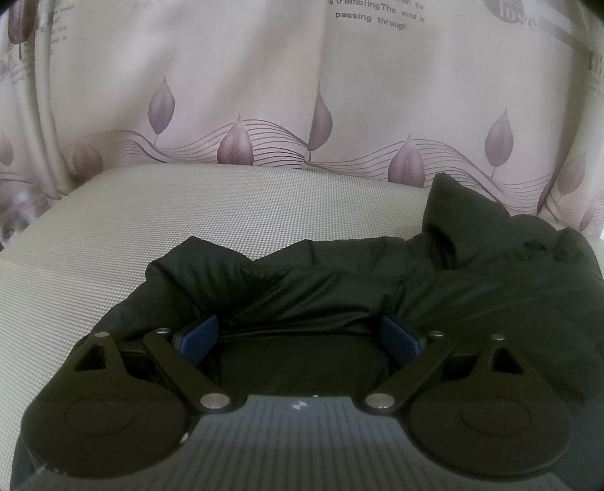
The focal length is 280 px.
pixel (341, 202) range from camera (millimetres):
329
pixel (490, 101) range from camera (millimetres):
289
pixel (382, 259) range from camera (millimetres):
185
pixel (100, 352) range from camera (millimetres):
73
pixel (370, 172) range from camera (millimetres):
393
